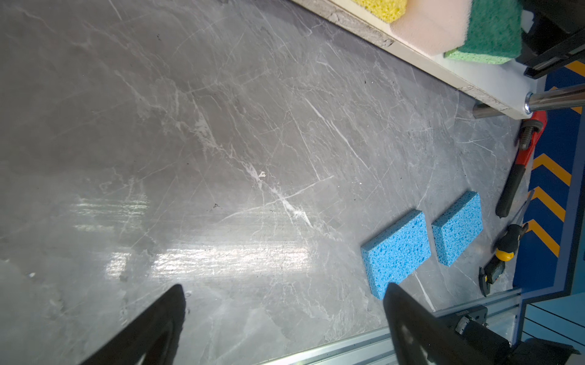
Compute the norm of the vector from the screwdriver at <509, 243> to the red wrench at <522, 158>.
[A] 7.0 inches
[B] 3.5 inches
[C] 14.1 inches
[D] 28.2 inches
A

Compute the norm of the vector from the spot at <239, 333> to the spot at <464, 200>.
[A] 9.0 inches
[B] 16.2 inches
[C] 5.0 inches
B

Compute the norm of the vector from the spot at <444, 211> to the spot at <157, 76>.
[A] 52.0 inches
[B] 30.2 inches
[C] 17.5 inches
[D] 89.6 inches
C

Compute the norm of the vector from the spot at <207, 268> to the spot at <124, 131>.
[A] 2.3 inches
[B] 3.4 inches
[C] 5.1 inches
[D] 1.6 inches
C

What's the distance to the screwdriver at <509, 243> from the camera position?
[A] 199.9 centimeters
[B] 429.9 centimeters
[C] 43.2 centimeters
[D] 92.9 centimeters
C

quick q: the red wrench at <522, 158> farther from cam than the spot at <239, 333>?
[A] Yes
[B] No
A

